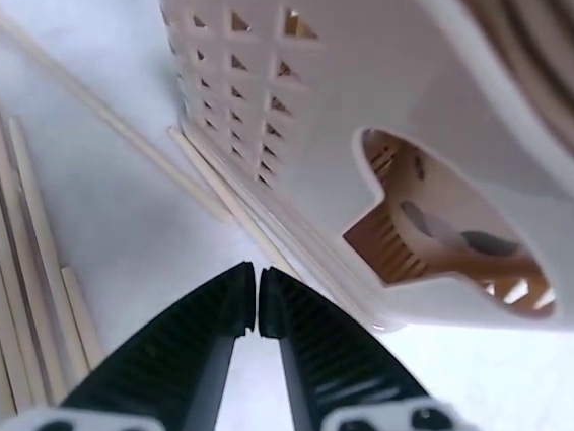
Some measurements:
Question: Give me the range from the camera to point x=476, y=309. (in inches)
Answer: About 4.6 inches from the camera.

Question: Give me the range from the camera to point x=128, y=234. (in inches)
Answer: About 7.8 inches from the camera.

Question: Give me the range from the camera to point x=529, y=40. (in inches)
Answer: About 2.2 inches from the camera.

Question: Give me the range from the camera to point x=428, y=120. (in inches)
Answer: About 3.0 inches from the camera.

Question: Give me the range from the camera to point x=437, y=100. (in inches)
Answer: About 2.8 inches from the camera.

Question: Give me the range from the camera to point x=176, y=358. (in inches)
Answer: About 3.7 inches from the camera.

